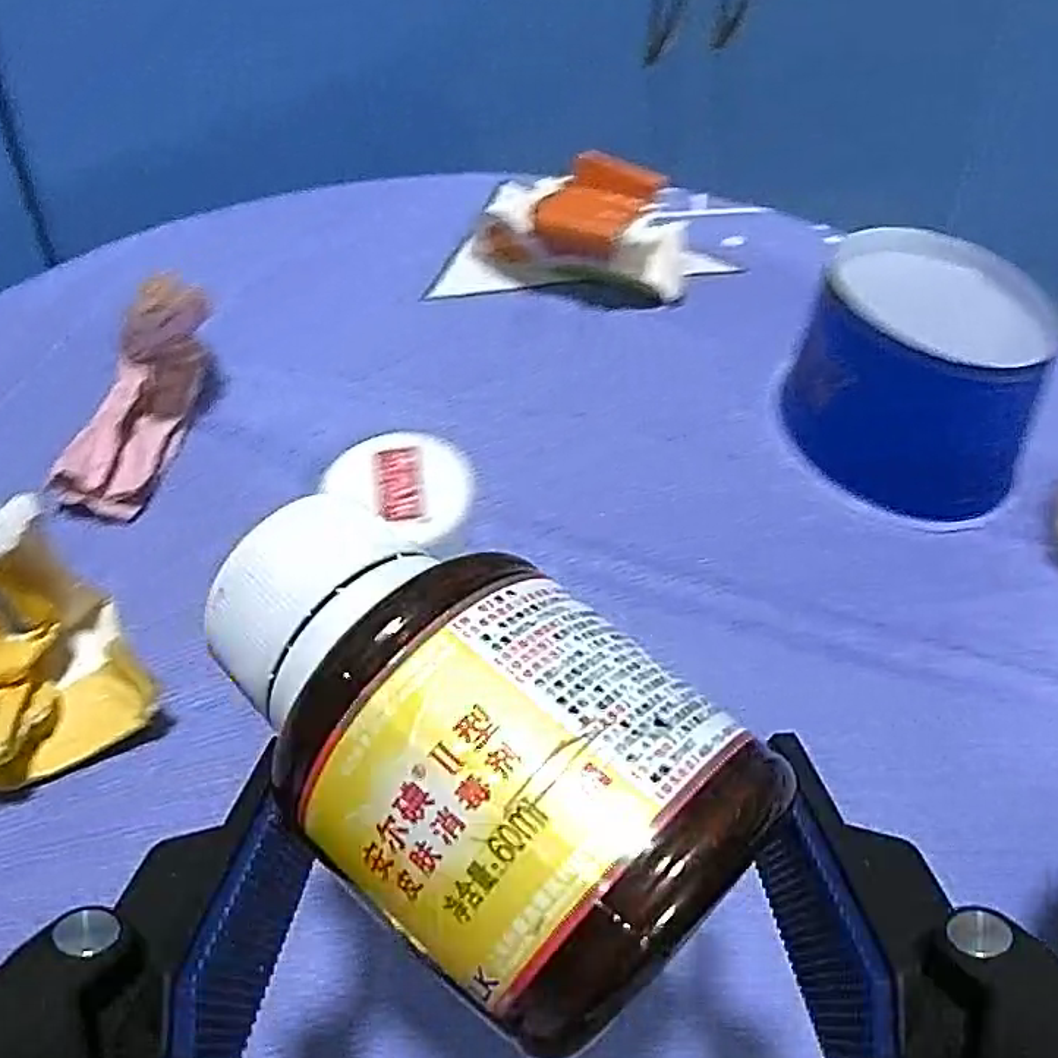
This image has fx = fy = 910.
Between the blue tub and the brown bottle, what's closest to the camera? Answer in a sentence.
The nearer one is the brown bottle.
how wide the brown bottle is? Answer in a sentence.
I'd estimate 0.038 metres.
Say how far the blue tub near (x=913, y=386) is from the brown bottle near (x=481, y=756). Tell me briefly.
Roughly 0.177 metres.
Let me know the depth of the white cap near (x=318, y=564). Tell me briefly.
Depth: 0.103 metres.
